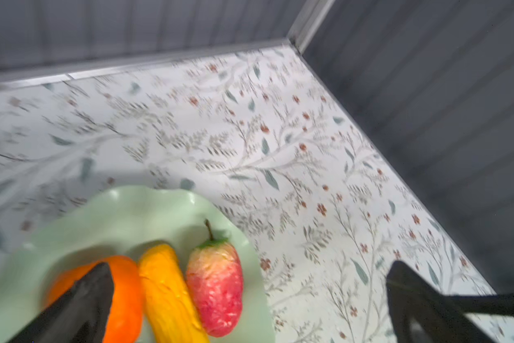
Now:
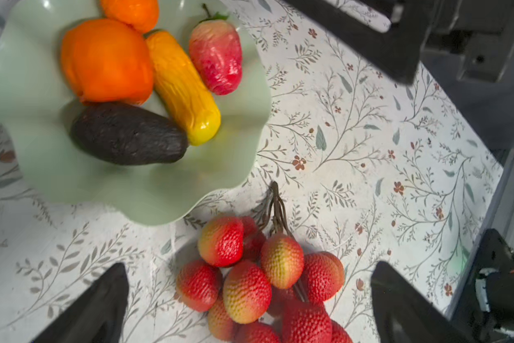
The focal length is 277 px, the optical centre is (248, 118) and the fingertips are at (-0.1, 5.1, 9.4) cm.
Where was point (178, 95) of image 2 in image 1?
[169, 336]
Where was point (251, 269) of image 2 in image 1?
out of view
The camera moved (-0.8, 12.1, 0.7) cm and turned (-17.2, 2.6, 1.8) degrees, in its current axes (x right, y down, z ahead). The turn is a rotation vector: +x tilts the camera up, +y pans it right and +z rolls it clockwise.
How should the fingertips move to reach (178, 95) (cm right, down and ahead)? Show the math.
In image 1: (169, 336)
Lens distortion: small, but non-square pixels can throw off triangulation
Depth by eye ≈ 27.0 cm
Right of the camera = (x - centre x) * depth / focal length = (178 - 248) * 27.0 / 277 = -6.8 cm
Down from the camera = (y - centre y) * depth / focal length = (95 - 118) * 27.0 / 277 = -2.2 cm
From the fingertips = (right, down, depth) - fingertips = (-6.8, -2.2, 27.0) - (-0.1, 5.1, 9.4) = (-6.7, -7.3, 17.6) cm
Between the fingers? no
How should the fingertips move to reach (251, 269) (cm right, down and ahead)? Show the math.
In image 1: out of view, so can't triangulate
Depth by eye ≈ 21.2 cm
Right of the camera ≈ 0.2 cm
Down from the camera ≈ 10.8 cm
From the fingertips = (right, down, depth) - fingertips = (0.2, 10.8, 21.2) - (-0.1, 5.1, 9.4) = (0.3, 5.7, 11.8) cm
Between the fingers? no
